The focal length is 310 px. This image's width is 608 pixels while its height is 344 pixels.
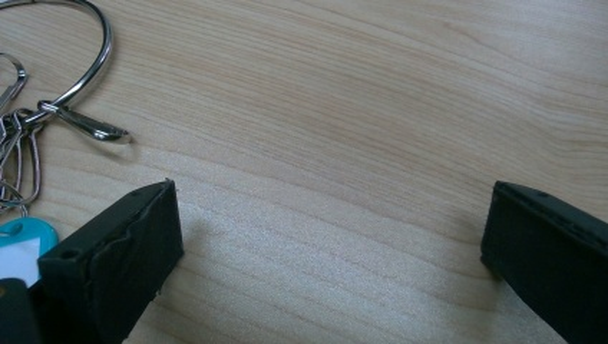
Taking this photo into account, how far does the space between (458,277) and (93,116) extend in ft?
0.46

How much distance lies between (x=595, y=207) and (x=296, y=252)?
101 mm

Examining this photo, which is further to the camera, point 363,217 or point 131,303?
point 363,217

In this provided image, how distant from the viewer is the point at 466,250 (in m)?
0.10

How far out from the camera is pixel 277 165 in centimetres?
11.0

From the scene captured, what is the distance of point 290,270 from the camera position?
9.4 cm

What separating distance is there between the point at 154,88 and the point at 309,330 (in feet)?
0.35

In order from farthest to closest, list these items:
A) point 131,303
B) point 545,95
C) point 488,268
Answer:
point 545,95 → point 488,268 → point 131,303

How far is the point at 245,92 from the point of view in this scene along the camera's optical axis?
0.409 feet

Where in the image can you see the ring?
(88, 65)

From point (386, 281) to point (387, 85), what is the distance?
0.08 meters

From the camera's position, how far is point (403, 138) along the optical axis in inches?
4.53

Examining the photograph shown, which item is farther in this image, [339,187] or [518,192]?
[339,187]

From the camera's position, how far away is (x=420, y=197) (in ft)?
0.34

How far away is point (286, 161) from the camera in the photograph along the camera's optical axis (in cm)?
11.1

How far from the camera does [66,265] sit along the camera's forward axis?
0.05 meters

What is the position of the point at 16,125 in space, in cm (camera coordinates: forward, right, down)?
(11.1, -10.3, -1.7)

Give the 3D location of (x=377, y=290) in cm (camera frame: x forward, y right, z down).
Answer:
(9.1, 2.2, 3.5)
